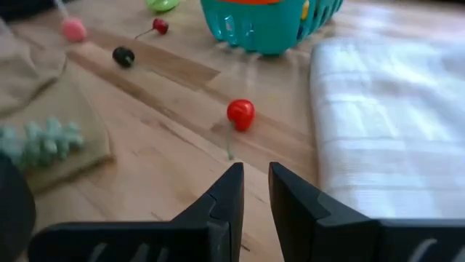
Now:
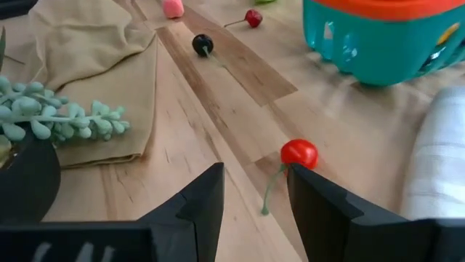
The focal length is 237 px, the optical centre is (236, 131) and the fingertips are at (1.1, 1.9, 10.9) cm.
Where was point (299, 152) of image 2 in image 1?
[240, 108]
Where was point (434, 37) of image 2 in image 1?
[298, 12]
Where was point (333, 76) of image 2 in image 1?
[243, 56]
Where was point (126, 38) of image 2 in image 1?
[36, 68]
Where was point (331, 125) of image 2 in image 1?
[254, 89]
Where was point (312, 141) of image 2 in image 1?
[247, 99]
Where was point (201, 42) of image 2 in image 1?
[122, 54]
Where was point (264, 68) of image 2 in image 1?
[186, 63]
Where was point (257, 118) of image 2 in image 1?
[198, 100]
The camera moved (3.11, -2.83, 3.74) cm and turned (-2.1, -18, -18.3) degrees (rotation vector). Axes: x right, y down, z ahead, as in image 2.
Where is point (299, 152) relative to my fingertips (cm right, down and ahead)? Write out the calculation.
Same point in image 1: (240, 108)
Lens distortion: small
Corrected for the turn = (240, 108) rotated by (2.1, 18, 18.3) degrees = (326, 113)
Shift in y = 113 − 152 = -39 px
Pixels from centre = 113 − 131 = -18 px
Depth = (focal length × move down − pixels from centre × move ahead) / shift = (237 × (-2.83) − (-18) × 3.74) / (-39) = (-670.71 − (-67.32)) / (-39) = -603.39 / (-39) = 15.5 cm
Right of the camera = (x − centre x) × depth / focal length = (299 − 236) × 15.5 / 237 = 4.1 cm
Down from the camera = (y − centre y) × depth / focal length = (152 − 131) × 15.5 / 237 = 1.4 cm
Offset = (right, down, depth) − fingertips = (4.1, 1.4, 15.5) − (1.1, 1.9, 10.9) = (3.0, -0.5, 4.6) cm
Between the fingers? no
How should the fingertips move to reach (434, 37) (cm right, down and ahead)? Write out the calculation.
Same point in image 1: (298, 12)
Lens distortion: small
Corrected for the turn = (298, 12) rotated by (2.1, 18, 18.3) degrees = (435, 22)
Shift in y = 22 − 37 = -15 px
Pixels from centre = 22 − 131 = -109 px
Depth = (focal length × move down − pixels from centre × move ahead) / shift = (237 × (-2.83) − (-109) × 3.74) / (-15) = (-670.71 − (-407.66)) / (-15) = -263.05 / (-15) = 17.5 cm
Right of the camera ≈ 14.8 cm
Down from the camera ≈ -7.0 cm
Offset = (right, down, depth) − fingertips = (14.8, -7.0, 17.5) − (1.1, 1.9, 10.9) = (13.7, -8.9, 6.6) cm
Between the fingers? no
